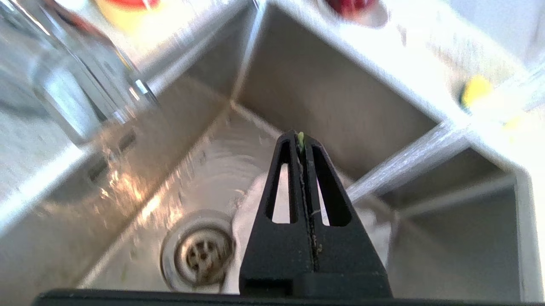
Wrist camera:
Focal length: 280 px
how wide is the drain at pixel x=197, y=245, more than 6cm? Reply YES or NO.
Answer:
YES
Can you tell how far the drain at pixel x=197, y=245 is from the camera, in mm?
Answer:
414mm
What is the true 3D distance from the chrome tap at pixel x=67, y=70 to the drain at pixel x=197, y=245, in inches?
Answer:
13.3in
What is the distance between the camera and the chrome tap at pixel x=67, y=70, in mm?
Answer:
128mm
